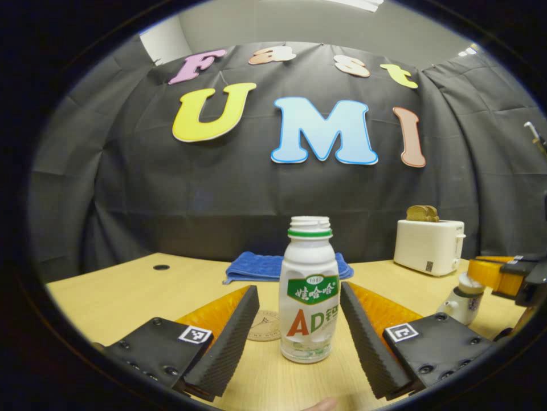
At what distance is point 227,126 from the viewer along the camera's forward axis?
583mm

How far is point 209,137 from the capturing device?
0.58m

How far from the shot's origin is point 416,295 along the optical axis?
0.26 m

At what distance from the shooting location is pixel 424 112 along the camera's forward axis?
56.1 cm

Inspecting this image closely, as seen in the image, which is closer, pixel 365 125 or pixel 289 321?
pixel 289 321

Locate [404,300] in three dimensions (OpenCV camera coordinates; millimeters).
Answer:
(270, 232, 262)

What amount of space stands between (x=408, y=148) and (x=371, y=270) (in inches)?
22.09

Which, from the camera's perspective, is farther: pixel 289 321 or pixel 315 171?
pixel 315 171

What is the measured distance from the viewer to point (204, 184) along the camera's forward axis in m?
0.59

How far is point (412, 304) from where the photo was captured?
23.6cm

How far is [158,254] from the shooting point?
65.8 cm

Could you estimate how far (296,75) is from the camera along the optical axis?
58.6 cm

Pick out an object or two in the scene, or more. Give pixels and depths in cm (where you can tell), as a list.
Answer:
- water bottle (308,297)
- round coaster (265,325): 24.8 cm
- small white teapot (464,302)
- folded blue cloth (264,266): 50.0 cm
- wooden table (118,297)

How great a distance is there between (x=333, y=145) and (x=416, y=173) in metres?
0.38

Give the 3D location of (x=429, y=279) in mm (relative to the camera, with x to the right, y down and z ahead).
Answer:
(409, 230, 314)

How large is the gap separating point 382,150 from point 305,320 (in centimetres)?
65.6

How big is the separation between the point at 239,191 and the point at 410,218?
571 millimetres

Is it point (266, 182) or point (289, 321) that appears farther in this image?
point (266, 182)
